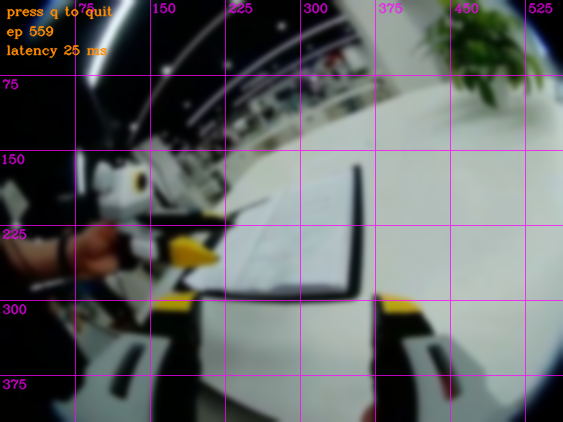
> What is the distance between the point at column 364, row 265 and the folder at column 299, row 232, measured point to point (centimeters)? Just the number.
13.6
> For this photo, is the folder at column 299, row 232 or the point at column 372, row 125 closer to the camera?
folder at column 299, row 232
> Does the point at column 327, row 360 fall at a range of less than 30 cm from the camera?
yes
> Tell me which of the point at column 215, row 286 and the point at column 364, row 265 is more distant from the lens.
point at column 215, row 286
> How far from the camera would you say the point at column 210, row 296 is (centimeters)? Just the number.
33.2
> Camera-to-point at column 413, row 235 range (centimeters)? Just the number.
19.6
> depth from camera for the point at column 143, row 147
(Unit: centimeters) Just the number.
385.0
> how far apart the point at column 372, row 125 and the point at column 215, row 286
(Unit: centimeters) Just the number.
70.1
